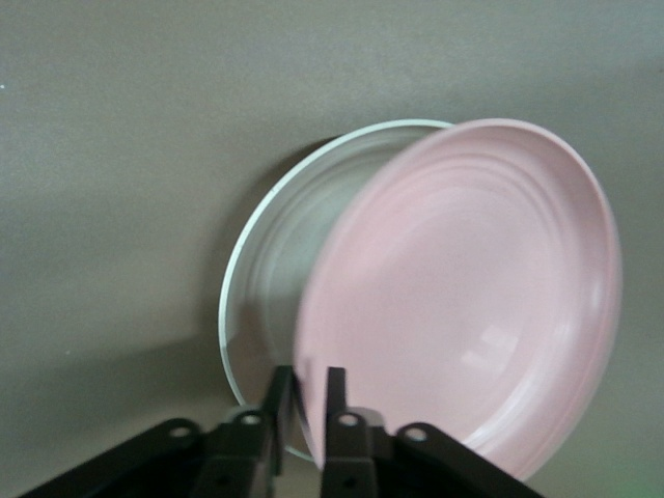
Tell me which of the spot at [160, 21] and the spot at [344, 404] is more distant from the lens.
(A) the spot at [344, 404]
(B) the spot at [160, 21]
B
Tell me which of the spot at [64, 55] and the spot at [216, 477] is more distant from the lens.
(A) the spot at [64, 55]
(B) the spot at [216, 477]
A
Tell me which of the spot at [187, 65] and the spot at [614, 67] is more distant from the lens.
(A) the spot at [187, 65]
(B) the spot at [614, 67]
B
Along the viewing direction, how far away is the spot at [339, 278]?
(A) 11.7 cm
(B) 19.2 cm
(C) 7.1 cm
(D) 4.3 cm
B
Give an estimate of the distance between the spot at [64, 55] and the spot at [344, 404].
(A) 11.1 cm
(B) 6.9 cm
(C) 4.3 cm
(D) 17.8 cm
D
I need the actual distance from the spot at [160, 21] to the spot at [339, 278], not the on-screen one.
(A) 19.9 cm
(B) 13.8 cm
B
